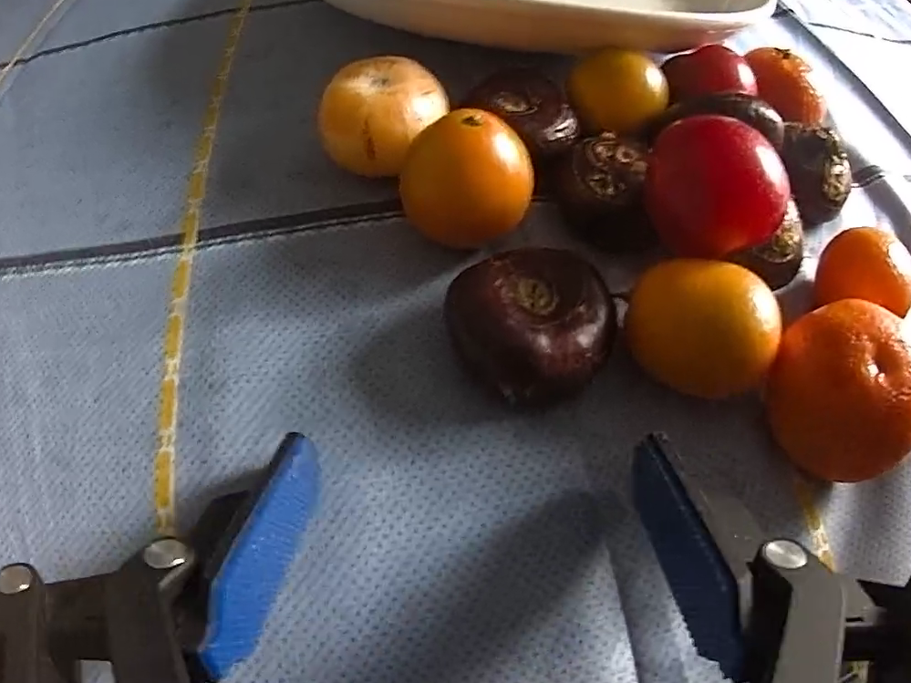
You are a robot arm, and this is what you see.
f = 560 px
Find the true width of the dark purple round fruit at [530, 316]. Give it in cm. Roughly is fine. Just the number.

4

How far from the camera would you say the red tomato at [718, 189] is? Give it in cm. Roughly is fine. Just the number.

13

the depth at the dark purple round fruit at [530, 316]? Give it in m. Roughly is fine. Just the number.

0.13

